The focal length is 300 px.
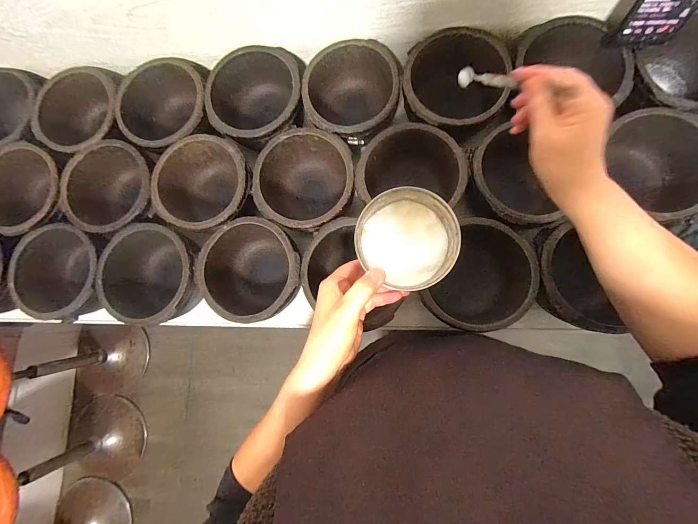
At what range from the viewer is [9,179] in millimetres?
510

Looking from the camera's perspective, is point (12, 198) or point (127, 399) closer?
point (12, 198)

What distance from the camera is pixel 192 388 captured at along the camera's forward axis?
139.1 cm

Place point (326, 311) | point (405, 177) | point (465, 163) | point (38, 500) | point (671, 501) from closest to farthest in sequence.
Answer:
point (671, 501), point (326, 311), point (465, 163), point (405, 177), point (38, 500)

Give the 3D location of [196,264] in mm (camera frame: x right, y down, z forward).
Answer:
(-219, 3, 434)

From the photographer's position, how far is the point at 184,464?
4.586 feet

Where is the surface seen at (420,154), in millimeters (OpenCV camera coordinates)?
(101, -152, 428)

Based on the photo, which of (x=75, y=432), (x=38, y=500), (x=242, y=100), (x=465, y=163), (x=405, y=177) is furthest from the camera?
(x=75, y=432)

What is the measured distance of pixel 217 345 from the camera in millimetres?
1419

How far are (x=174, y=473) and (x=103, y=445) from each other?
0.32 m

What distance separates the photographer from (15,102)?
54.8 cm

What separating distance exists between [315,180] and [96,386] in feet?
5.00

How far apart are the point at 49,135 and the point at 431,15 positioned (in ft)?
2.02

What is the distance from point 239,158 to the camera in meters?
0.44

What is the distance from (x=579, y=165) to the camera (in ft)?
0.97

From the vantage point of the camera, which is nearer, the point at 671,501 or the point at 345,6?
the point at 671,501

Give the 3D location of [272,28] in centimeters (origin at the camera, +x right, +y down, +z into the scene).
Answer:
(-12.2, -37.0, 48.1)

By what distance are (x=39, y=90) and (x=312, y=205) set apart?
485 millimetres

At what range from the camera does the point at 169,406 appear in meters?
1.38

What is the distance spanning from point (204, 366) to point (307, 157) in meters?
1.27

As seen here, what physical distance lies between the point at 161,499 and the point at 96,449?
36.7 centimetres

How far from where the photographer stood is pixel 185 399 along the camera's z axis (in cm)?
138.6

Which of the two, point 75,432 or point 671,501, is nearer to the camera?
point 671,501
